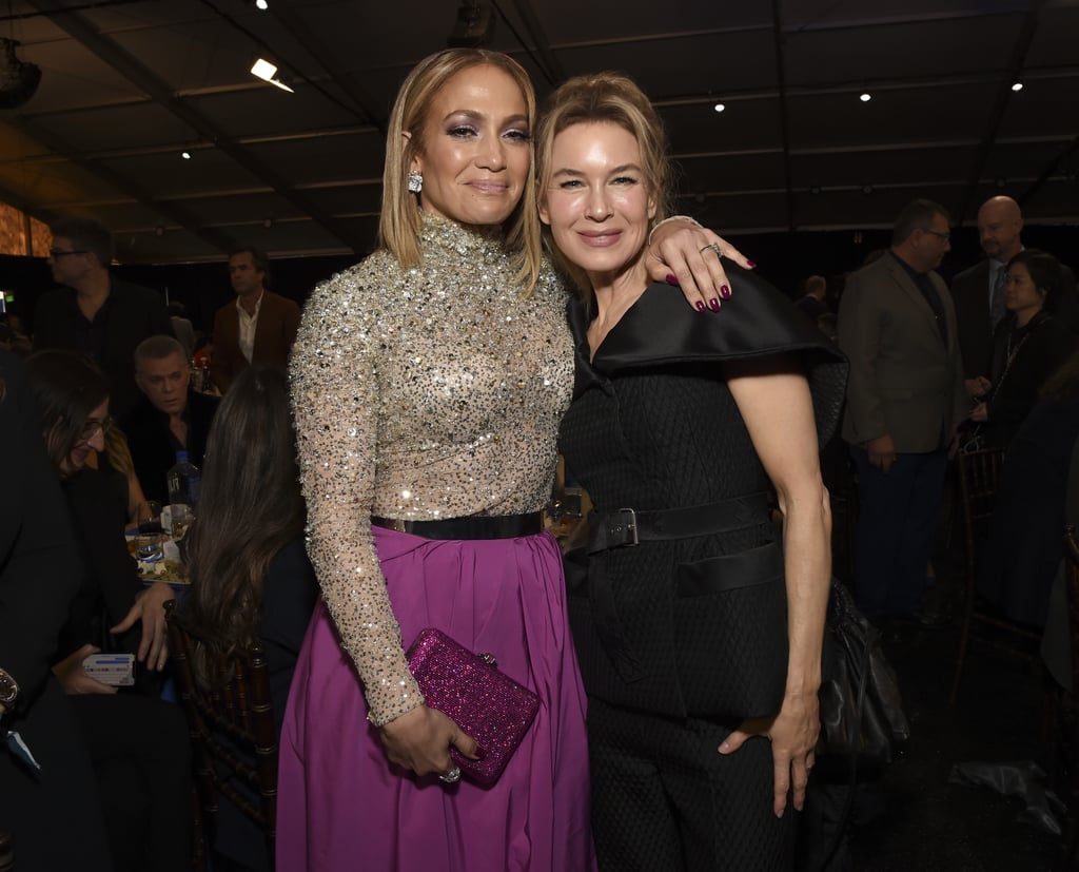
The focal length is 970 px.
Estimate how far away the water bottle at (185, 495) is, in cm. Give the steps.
Edges: (185, 450), (178, 541)
Actual size ≈ 33.2 cm
Size in the image = sqrt((185 - 178)^2 + (541 - 450)^2) = 91 px
Distance = focal length * actual size / size in the image = 970 * 33.2 / 91 = 353.9 cm
